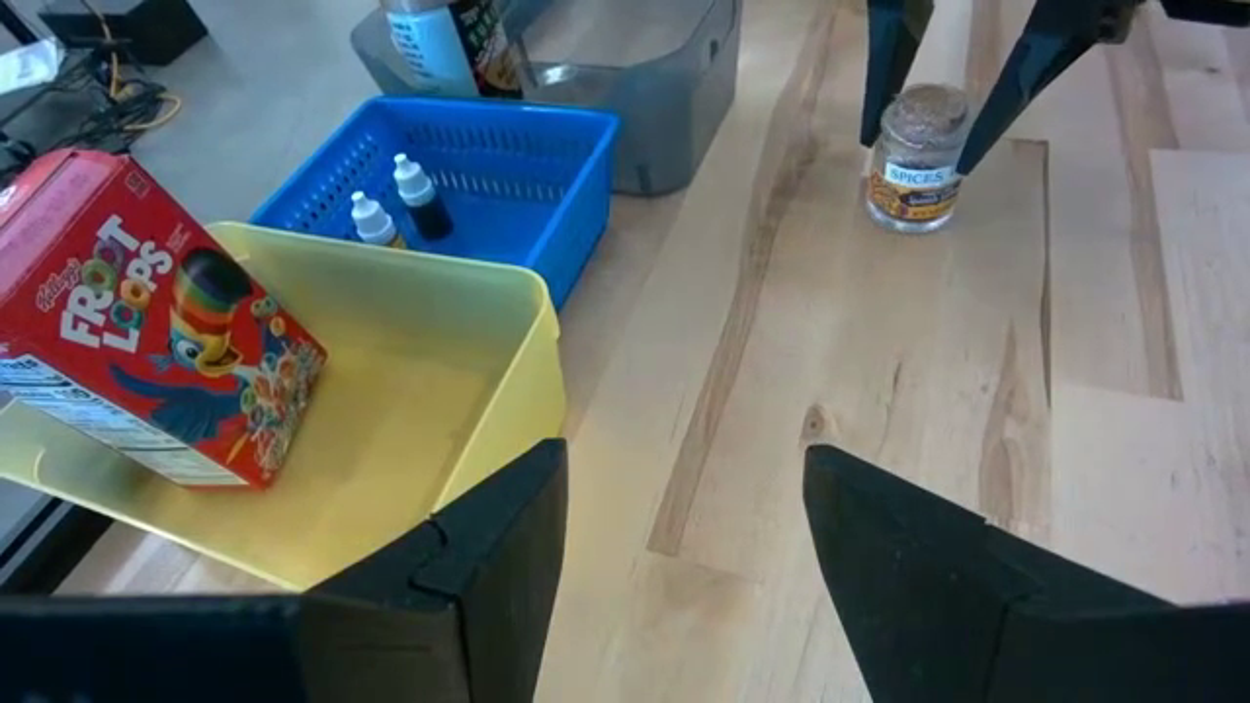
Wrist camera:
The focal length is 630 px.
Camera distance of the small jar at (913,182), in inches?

11.0in

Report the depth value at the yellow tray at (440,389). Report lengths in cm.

28.9cm

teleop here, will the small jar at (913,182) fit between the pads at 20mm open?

no

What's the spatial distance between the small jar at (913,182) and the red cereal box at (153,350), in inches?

12.1in

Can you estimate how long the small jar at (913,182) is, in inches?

2.5in

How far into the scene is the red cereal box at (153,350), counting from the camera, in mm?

219mm

